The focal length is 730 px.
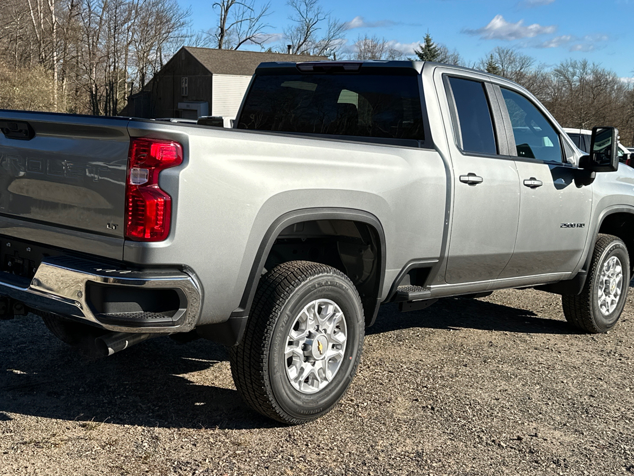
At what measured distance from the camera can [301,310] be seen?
386 centimetres

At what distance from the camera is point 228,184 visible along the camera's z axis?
3.36m

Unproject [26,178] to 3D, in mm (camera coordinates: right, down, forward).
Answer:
(-1460, -298, 3607)

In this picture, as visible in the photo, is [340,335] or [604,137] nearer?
[340,335]

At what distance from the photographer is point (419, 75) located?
186 inches

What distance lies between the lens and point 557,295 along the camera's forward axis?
27.6ft

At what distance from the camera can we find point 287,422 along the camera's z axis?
13.0ft

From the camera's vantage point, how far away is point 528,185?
208 inches

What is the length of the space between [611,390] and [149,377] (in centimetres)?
307

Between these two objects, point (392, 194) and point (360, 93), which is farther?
point (360, 93)

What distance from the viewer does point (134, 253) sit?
3.17 meters

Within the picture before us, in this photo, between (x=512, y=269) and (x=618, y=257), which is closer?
(x=512, y=269)

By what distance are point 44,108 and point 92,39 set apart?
63.4ft

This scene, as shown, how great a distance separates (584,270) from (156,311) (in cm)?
407

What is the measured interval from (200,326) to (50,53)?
52.0 metres

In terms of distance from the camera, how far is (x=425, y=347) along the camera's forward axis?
573 cm

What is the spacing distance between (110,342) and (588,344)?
4266 mm

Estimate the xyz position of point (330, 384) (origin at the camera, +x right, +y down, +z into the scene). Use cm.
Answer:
(7, 82, 413)

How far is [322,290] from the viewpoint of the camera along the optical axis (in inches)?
155

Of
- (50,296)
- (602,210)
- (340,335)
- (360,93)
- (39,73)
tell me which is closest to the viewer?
(50,296)

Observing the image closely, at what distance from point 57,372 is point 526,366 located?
329cm

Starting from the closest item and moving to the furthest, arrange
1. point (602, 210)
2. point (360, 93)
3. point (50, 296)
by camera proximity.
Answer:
1. point (50, 296)
2. point (360, 93)
3. point (602, 210)

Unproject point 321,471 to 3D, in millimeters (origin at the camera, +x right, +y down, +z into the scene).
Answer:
(21, 1120, 3533)
